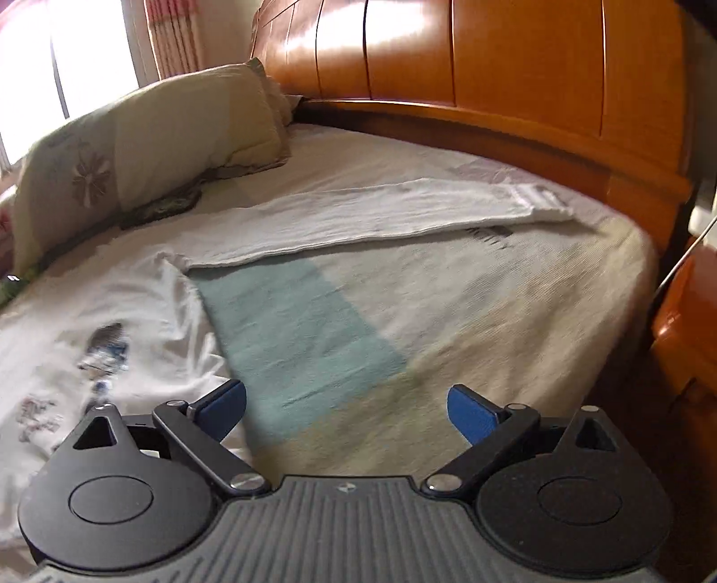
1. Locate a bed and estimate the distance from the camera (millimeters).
471,314, 211 mm
